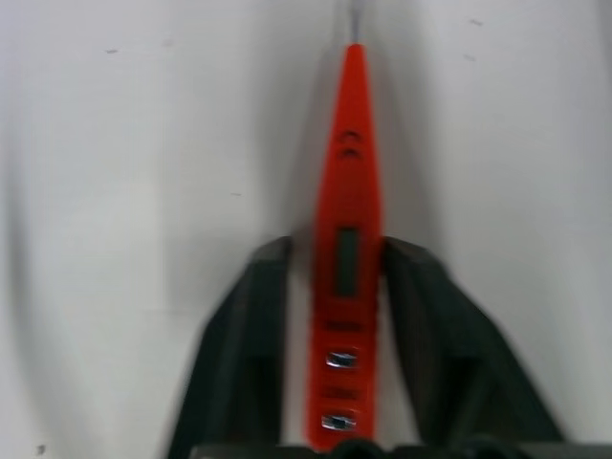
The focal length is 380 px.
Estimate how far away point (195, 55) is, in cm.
10.0
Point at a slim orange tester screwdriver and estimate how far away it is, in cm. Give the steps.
Pixel: (346, 239)
Edges: (315, 225), (380, 227)
Size in pixels = √((380 − 315)² + (227 − 225)²) = 65 px
True size ≈ 1.7 cm
Distance = focal length × true size / size in pixels = 380 × 1.7 / 65 = 9.9 cm
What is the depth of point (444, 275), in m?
0.086
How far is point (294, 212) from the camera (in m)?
0.097
